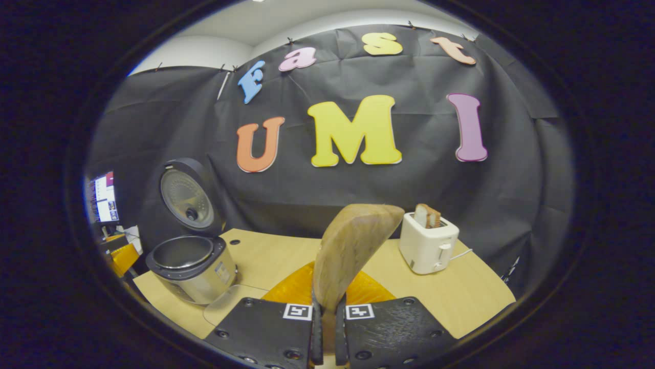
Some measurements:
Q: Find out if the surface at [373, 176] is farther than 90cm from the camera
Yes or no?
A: No
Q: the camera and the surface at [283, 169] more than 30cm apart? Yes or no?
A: Yes
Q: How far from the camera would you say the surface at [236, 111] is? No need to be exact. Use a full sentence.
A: In camera coordinates, the surface at [236, 111] has a depth of 77cm.
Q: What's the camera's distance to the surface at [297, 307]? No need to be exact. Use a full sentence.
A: Relative to the camera, the surface at [297, 307] sits at a depth of 7cm.
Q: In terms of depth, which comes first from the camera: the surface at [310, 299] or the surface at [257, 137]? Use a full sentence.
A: When the surface at [310, 299] and the surface at [257, 137] are compared by distance to the camera, the closer is the surface at [310, 299].
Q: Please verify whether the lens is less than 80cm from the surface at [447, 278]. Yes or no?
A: Yes
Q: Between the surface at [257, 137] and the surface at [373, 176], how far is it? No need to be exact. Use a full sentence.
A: From the surface at [373, 176] to the surface at [257, 137] it is 60cm.
